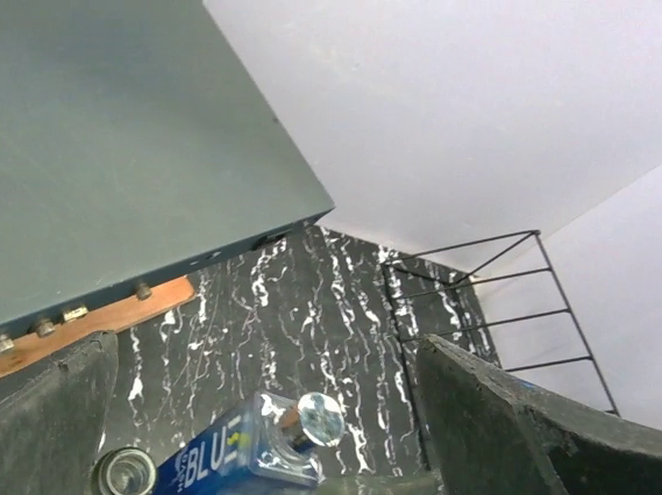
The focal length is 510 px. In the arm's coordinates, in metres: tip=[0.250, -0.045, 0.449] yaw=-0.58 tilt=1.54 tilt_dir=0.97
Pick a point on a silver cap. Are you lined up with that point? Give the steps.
Silver cap: at (311, 423)
Spot straight below the gripper: (118, 473)
Gap right in the image: about 0.105 m
Gap up in the image: about 0.041 m
Image right, in the arm's axes = (cos(yaw), sin(yaw)) = (cos(-0.58), sin(-0.58)) = (0.836, -0.548)
Image up, in the arm's axes = (-sin(yaw), cos(yaw)) = (0.548, 0.836)
Move = gap right * image right + gap up * image up = 0.105 * (0.836, -0.548) + 0.041 * (0.548, 0.836) = (0.110, -0.023) m
Goal = tip + move = (0.250, -0.045) + (0.110, -0.023) = (0.360, -0.068) m
Distance to move = sqrt(0.110^2 + (-0.023)^2) = 0.112 m
Lined up (within 0.02 m)? 0.112 >= 0.02, so no
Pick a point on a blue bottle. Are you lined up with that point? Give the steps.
Blue bottle: at (242, 471)
Spot straight below the gripper: (118, 473)
Gap right in the image: about 0.086 m
Gap up in the image: about 0.023 m
Image right, in the arm's axes = (cos(yaw), sin(yaw)) = (cos(-0.58), sin(-0.58)) = (0.836, -0.548)
Image up, in the arm's axes = (-sin(yaw), cos(yaw)) = (0.548, 0.836)
Move = gap right * image right + gap up * image up = 0.086 * (0.836, -0.548) + 0.023 * (0.548, 0.836) = (0.084, -0.028) m
Goal = tip + move = (0.250, -0.045) + (0.084, -0.028) = (0.334, -0.073) m
Distance to move = sqrt(0.084^2 + (-0.028)^2) = 0.089 m
Lined up (within 0.02 m)? 0.089 >= 0.02, so no
